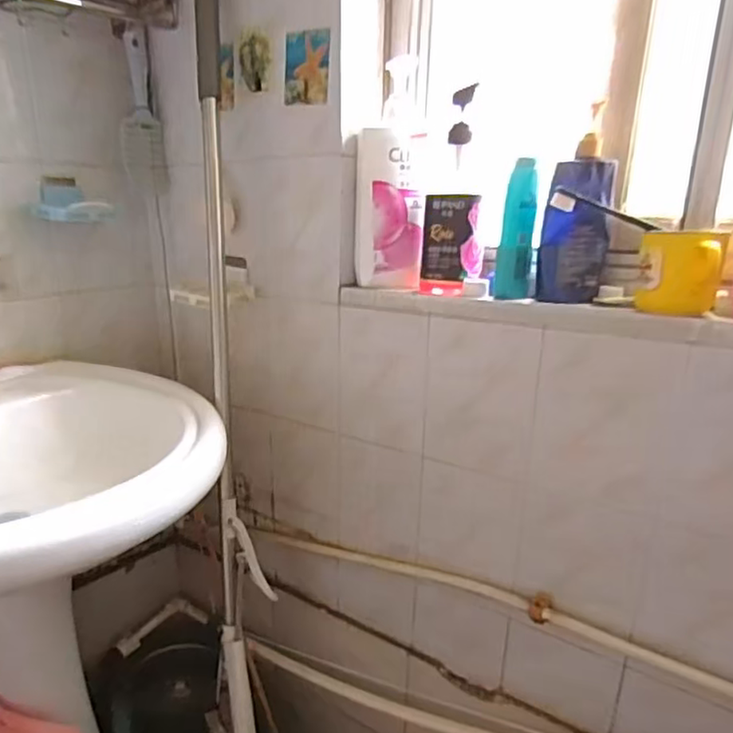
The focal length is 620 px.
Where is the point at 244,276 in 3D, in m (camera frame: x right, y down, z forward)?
(-0.200, -0.136, 1.003)

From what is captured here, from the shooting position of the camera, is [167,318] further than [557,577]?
Yes

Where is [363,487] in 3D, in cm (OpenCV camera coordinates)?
(-0.9, 19.3, 94.3)

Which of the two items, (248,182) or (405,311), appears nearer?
(405,311)

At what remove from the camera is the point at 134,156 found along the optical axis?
1.05m

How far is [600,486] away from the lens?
0.75 m

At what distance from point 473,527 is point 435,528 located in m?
0.06

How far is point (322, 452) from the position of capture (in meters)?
0.98

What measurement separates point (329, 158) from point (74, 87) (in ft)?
1.40

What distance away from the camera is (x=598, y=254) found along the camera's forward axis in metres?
0.76

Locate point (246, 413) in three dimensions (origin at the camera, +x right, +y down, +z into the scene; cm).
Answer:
(-21.4, 8.8, 105.9)

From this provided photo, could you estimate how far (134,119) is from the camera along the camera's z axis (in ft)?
3.39

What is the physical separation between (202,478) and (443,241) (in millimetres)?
426

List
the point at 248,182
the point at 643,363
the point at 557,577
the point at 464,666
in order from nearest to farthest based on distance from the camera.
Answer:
the point at 643,363 < the point at 557,577 < the point at 464,666 < the point at 248,182

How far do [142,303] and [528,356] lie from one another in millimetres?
712

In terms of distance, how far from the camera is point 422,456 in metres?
0.88

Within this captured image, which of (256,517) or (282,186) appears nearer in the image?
(282,186)

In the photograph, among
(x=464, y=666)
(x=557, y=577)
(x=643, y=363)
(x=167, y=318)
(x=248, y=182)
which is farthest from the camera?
(x=167, y=318)

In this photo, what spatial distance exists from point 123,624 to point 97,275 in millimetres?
696

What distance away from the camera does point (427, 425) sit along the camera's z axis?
2.849 ft

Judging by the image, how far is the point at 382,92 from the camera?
902 millimetres

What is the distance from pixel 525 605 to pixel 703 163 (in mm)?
558

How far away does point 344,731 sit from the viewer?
105.9 centimetres
